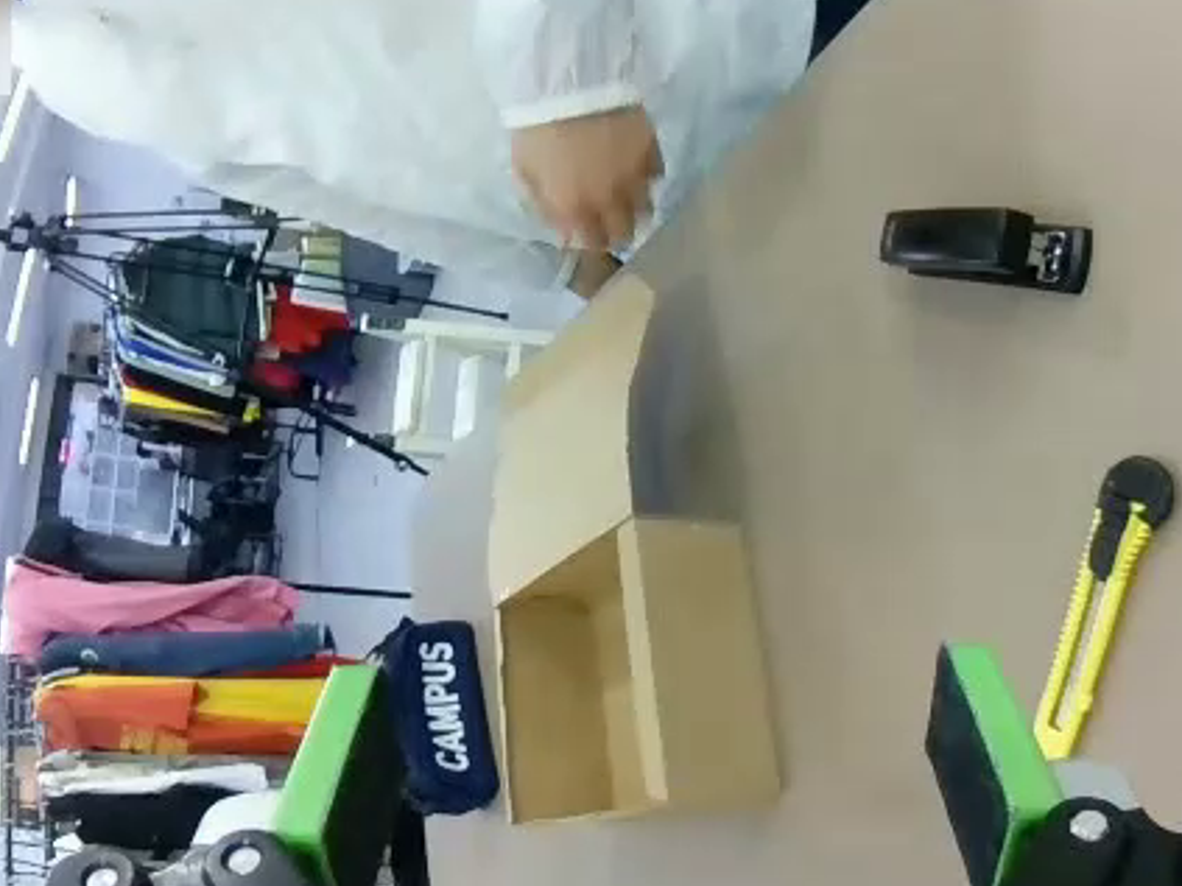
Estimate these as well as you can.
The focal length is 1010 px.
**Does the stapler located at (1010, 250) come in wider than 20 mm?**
Yes.

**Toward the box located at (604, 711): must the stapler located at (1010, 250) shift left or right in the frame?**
Left.

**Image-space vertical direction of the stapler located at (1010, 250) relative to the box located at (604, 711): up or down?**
Up.

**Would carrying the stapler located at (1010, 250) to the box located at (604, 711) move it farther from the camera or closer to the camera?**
Farther.

